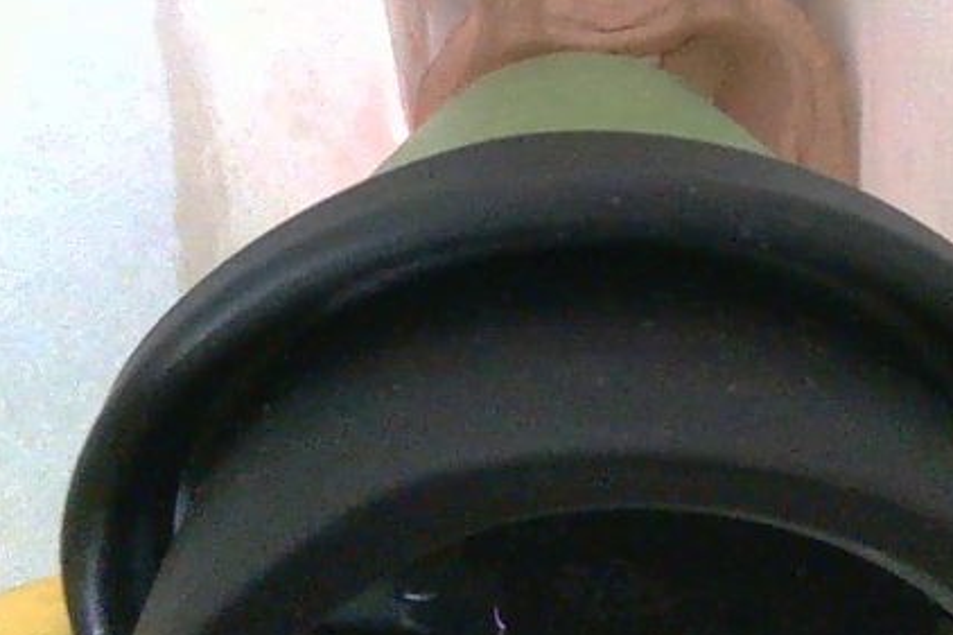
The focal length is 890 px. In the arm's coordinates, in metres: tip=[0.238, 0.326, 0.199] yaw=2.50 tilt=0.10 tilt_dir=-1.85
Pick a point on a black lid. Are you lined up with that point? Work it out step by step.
Black lid: pixel (597, 387)
Going straight down, the gripper lands at: (591, 586)
Error right in the picture: about 0.001 m
Error up in the picture: about 0.040 m
Picture right, in the arm's axes = (cos(yaw), sin(yaw)) = (cos(2.50), sin(2.50)) = (-0.801, 0.598)
Picture up, in the arm's axes = (-sin(yaw), cos(yaw)) = (-0.598, -0.801)
Move = error right * picture right + error up * picture up = 0.001 * (-0.801, 0.598) + 0.040 * (-0.598, -0.801) = (-0.025, -0.031) m
Target = tip + move = (0.238, 0.326) + (-0.025, -0.031) = (0.213, 0.295) m
Distance to move = sqrt((-0.025)^2 + (-0.031)^2) = 0.040 m
Lined up (within 0.02 m)? 0.040 >= 0.02, so no
